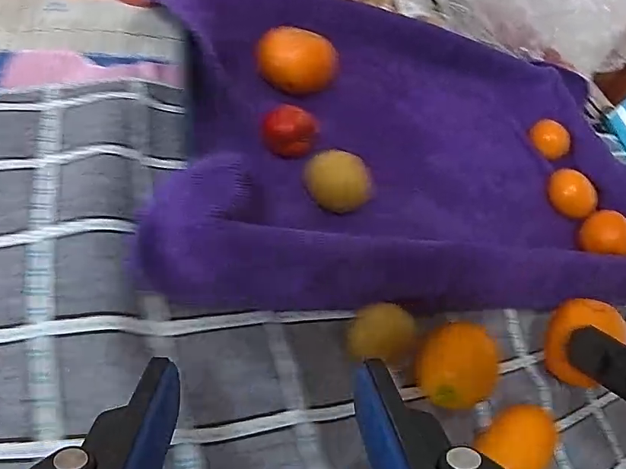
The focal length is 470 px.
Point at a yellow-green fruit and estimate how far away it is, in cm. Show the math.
Position in the image: (337, 178)
Edges: (327, 150), (348, 212)
Apparent span = √((348 − 327)² + (212 − 150)²) = 65 px
True span ≈ 2.8 cm
Distance from the camera = focal length × true span ÷ apparent span = 470 × 2.8 ÷ 65 = 20.2 cm
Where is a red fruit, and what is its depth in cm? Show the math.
Position in the image: (290, 129)
Edges: (263, 119), (313, 142)
Apparent span = √((313 − 263)² + (142 − 119)²) = 55 px
True span ≈ 2.5 cm
Distance from the camera = focal length × true span ÷ apparent span = 470 × 2.5 ÷ 55 = 21.4 cm
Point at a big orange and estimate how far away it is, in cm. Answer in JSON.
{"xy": [573, 315], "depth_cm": 17.3}
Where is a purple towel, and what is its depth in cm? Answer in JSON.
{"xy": [459, 226], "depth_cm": 23.0}
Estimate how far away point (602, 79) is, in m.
0.576
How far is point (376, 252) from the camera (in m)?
0.160
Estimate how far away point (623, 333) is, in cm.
16.2
